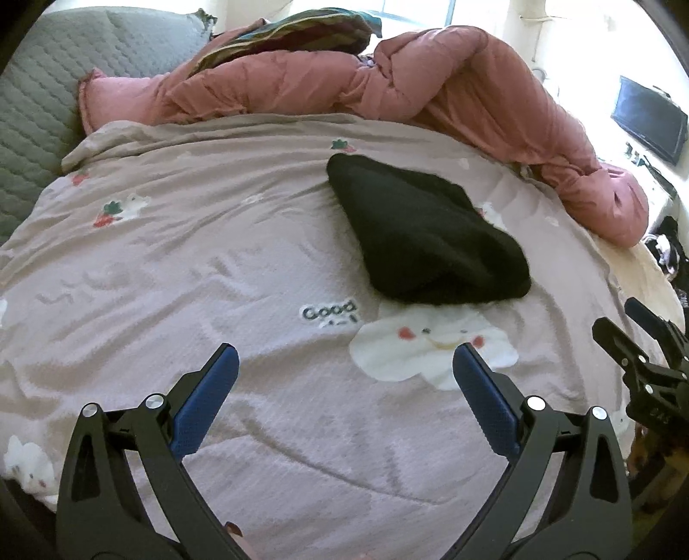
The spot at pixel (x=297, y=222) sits 31 cm from the camera.
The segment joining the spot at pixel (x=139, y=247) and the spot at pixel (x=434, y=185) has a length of 38 cm.
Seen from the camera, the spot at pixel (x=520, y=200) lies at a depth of 47 cm.
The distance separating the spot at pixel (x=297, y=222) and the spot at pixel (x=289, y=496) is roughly 28 cm.
